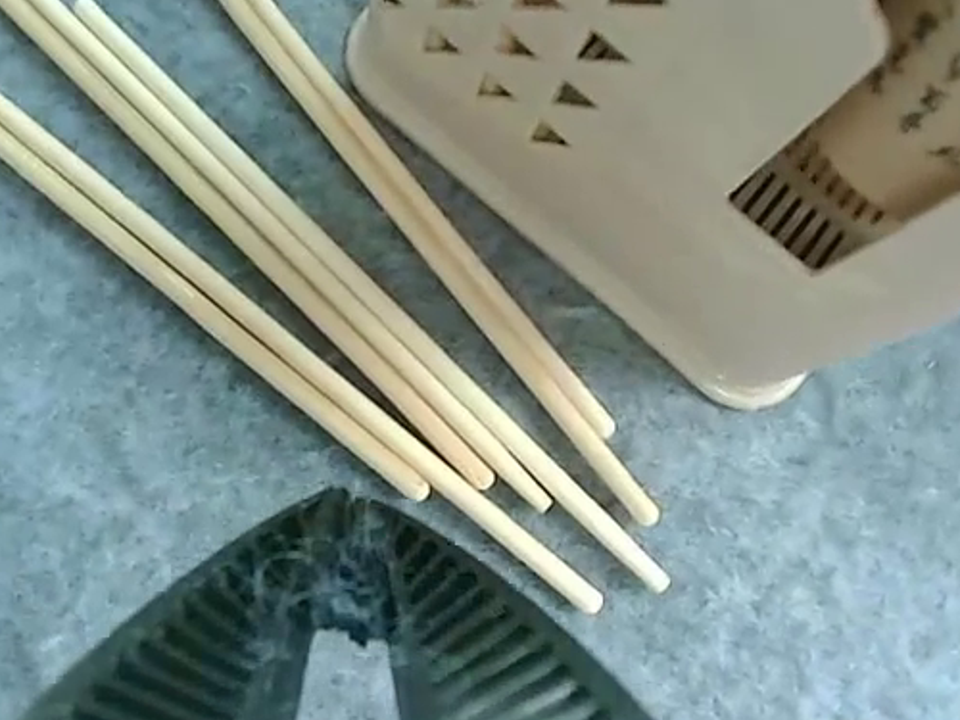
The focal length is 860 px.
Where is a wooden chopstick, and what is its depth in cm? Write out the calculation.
Position in the image: (392, 317)
Endpoints: (76, 10), (655, 590)
Size in the image = √((655 - 76)² + (590 - 10)²) = 820 px
Physical size ≈ 19.2 cm
Distance from the camera = focal length × physical size / size in the image = 860 × 19.2 / 820 = 20.1 cm
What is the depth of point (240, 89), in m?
0.21
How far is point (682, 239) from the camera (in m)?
0.18
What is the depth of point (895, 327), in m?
0.16
